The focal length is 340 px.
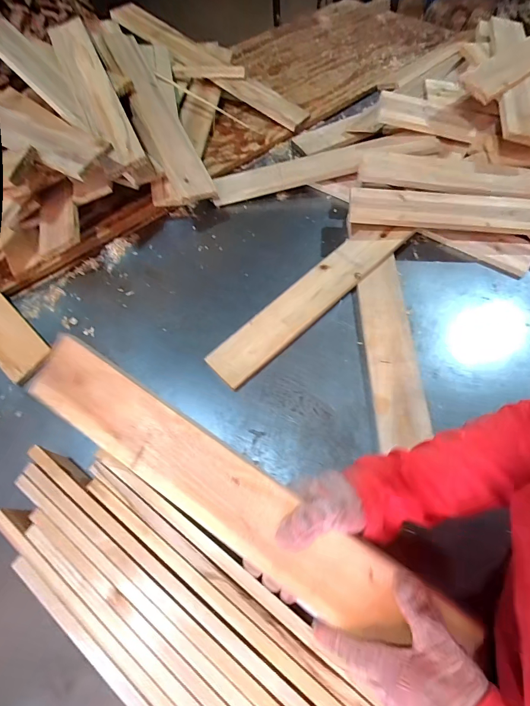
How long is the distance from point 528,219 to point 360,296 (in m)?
0.341

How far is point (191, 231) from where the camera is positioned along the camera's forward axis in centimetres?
75.0

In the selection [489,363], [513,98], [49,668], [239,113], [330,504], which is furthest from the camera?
[239,113]

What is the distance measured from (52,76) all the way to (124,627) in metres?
0.976

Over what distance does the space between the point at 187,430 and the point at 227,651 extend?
0.240m

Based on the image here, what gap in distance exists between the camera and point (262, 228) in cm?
73.8

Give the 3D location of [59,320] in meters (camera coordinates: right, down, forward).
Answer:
(-0.391, -0.061, 0.649)

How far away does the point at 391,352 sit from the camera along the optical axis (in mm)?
573

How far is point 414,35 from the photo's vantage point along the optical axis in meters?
1.075

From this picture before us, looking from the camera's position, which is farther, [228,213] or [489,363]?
[228,213]

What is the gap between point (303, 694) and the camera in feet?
1.102

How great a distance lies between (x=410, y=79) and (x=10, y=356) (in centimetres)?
116.0

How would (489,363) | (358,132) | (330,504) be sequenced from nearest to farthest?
(330,504) < (489,363) < (358,132)

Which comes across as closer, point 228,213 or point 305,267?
point 305,267

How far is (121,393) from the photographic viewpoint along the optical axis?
361 millimetres

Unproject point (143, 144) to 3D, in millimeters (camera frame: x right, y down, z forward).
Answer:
(-253, -434, 716)

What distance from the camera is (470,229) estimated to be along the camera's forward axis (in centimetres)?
64.5

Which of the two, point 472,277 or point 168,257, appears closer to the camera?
point 472,277

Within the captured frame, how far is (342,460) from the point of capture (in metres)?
0.512

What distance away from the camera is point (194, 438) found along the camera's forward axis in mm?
344

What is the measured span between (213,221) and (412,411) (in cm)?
57.1

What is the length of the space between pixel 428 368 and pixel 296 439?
25.4cm

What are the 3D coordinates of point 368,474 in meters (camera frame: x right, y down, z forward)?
(0.099, 0.117, 0.323)
